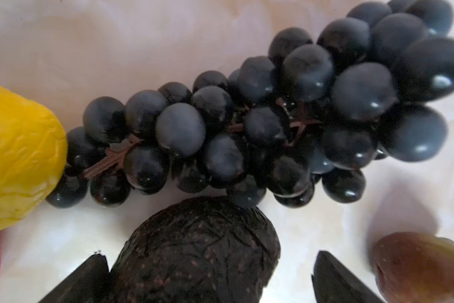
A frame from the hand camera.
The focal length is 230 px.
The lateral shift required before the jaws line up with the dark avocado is 0.6cm to the left.
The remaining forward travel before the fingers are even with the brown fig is 0.8cm.
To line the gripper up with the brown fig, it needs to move 11.4cm to the right.
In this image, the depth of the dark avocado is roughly 7.7cm.
